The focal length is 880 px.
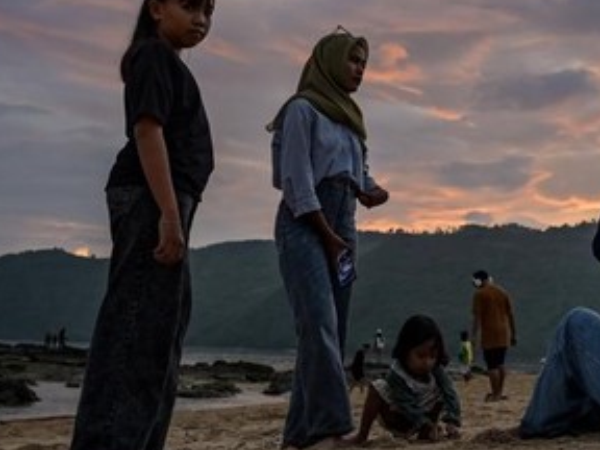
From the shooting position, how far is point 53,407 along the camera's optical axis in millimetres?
15101

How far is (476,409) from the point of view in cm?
969

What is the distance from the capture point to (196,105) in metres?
4.03

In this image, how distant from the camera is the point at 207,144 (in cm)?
409

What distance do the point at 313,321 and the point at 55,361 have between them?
1302 inches

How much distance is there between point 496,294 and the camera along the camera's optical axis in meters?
12.3

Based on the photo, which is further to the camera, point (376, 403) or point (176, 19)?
point (376, 403)

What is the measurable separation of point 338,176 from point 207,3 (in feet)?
3.77

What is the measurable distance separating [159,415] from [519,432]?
1752 millimetres

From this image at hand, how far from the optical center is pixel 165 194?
148 inches

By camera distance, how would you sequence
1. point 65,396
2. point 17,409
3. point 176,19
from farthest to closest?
point 65,396, point 17,409, point 176,19

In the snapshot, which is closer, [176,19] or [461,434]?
[176,19]

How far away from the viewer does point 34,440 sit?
28.0 feet

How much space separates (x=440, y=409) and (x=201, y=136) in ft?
7.45

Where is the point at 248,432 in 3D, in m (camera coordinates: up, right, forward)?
(-1.79, -0.42, 7.82)

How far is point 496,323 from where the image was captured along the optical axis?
12155 millimetres

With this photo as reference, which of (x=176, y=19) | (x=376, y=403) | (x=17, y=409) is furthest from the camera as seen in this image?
(x=17, y=409)

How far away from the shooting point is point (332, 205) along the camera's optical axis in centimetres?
464

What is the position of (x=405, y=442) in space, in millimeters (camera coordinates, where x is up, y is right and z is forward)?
(-1150, 563, 4669)

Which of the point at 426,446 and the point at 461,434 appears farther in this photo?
the point at 461,434

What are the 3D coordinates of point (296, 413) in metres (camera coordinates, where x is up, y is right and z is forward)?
(-0.93, 0.00, 4.41)

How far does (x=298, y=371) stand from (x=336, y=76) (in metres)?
1.57

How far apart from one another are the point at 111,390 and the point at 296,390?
104cm
